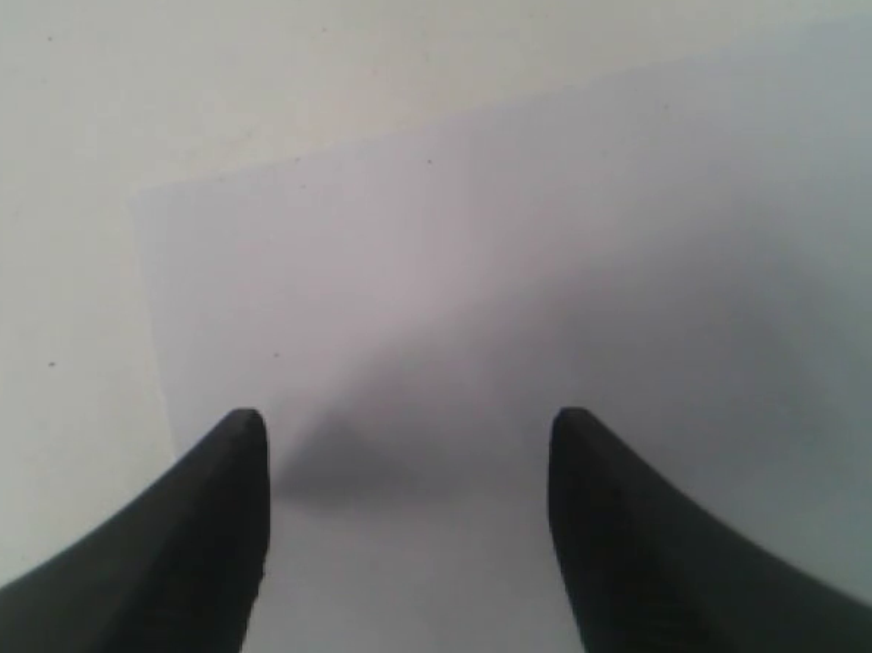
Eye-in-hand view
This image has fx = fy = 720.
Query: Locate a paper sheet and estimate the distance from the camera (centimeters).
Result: (x=551, y=244), 14.3 centimetres
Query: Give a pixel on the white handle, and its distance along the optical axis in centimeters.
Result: I can't spot any white handle.
